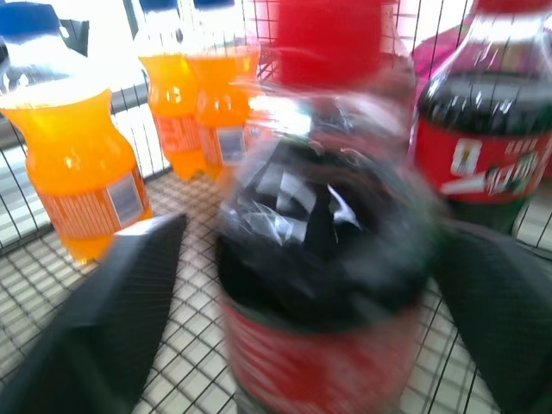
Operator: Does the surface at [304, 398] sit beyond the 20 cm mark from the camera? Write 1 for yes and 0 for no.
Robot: 0
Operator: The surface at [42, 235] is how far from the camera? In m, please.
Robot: The camera is 0.288 m from the surface at [42, 235].
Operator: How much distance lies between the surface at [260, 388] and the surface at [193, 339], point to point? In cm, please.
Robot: Roughly 12.4 cm.
